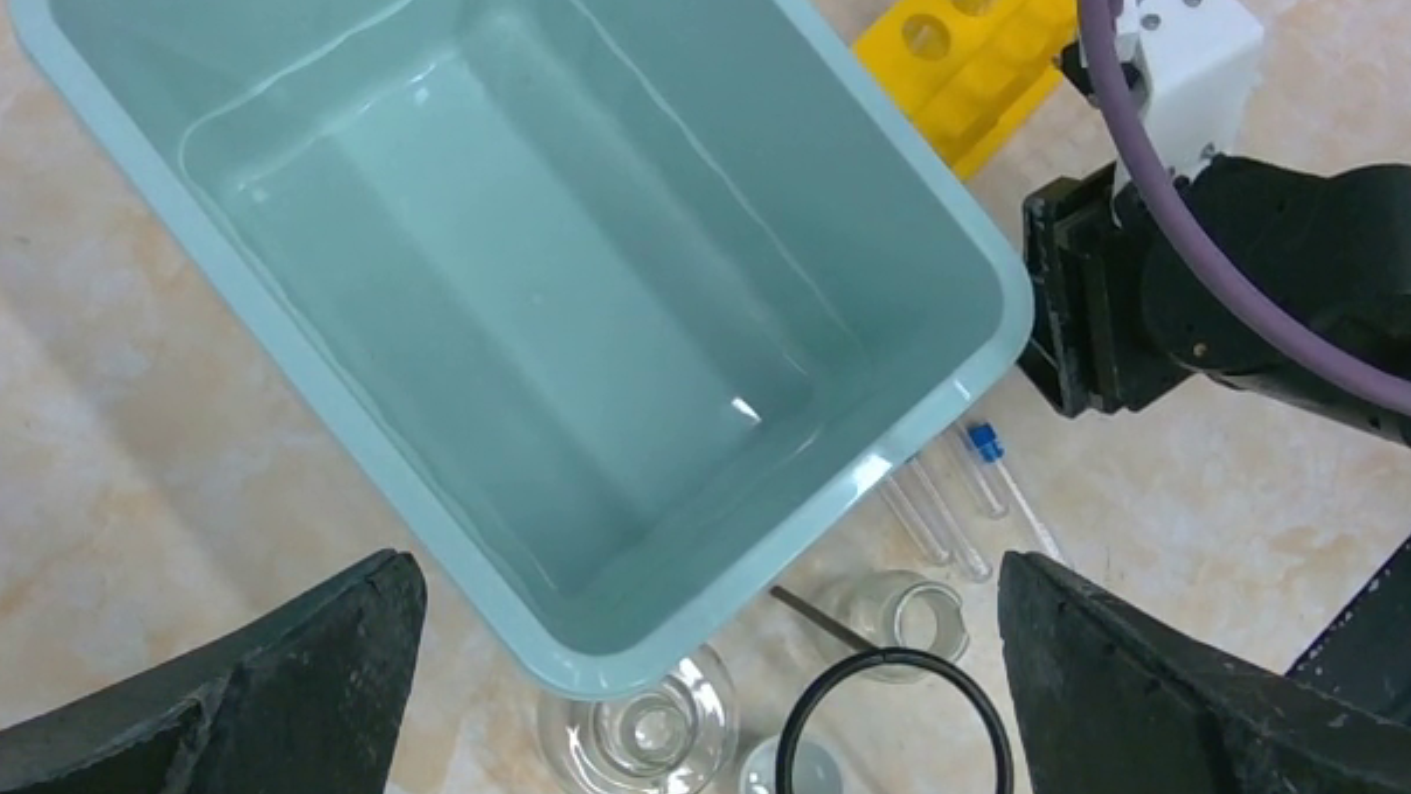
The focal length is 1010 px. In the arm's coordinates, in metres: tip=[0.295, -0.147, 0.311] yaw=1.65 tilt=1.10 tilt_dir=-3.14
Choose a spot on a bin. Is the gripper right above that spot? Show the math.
Bin: at (283, 26)
Going straight down, the gripper lands at: (618, 630)
Gap right in the picture ≈ -0.132 m
Gap up in the picture ≈ 0.230 m
Picture right, in the arm's axes = (cos(yaw), sin(yaw)) = (cos(1.65), sin(1.65)) = (-0.079, 0.997)
Picture up, in the arm's axes = (-sin(yaw), cos(yaw)) = (-0.997, -0.079)
Move = gap right * picture right + gap up * picture up = -0.132 * (-0.079, 0.997) + 0.230 * (-0.997, -0.079) = (-0.219, -0.150) m
Goal = tip + move = (0.295, -0.147) + (-0.219, -0.150) = (0.076, -0.297) m
Distance to move = sqrt((-0.219)^2 + (-0.150)^2) = 0.265 m
Lined up (within 0.02 m)? 0.265 >= 0.02, so no
